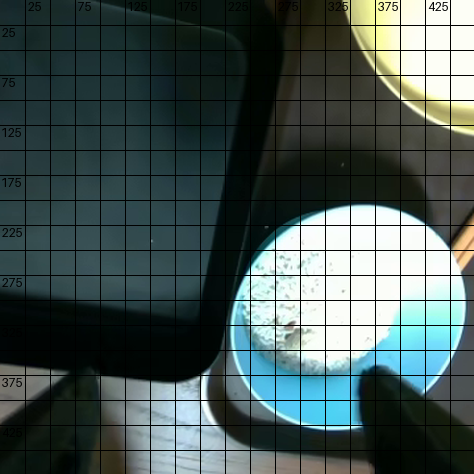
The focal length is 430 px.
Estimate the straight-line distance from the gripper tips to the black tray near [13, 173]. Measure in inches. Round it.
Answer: 7
